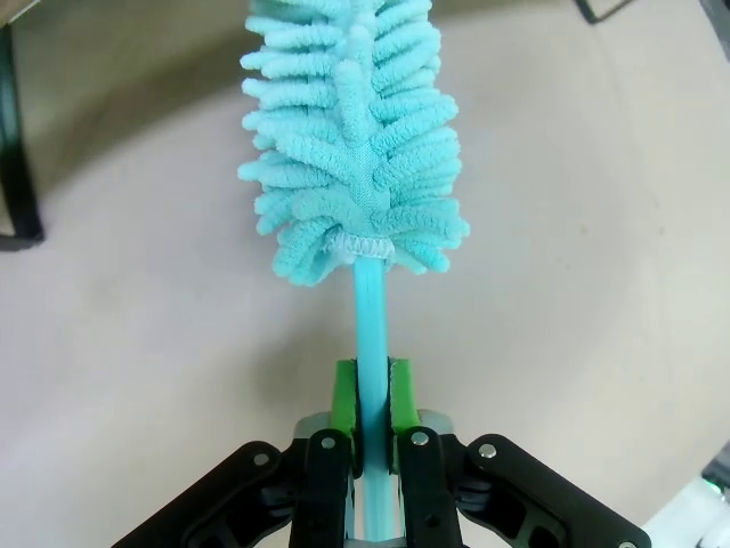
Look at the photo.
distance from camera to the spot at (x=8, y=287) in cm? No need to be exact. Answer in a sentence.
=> I'd estimate 18 cm.
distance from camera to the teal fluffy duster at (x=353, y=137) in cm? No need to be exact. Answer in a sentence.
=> I'd estimate 12 cm.
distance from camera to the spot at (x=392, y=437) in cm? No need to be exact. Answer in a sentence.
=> I'd estimate 12 cm.
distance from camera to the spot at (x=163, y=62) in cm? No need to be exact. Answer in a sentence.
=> I'd estimate 19 cm.
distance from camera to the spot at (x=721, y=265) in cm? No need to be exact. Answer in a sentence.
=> I'd estimate 28 cm.
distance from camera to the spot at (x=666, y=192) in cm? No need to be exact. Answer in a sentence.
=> I'd estimate 26 cm.
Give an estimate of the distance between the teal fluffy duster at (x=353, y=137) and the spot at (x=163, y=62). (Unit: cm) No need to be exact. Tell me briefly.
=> 15 cm or so.
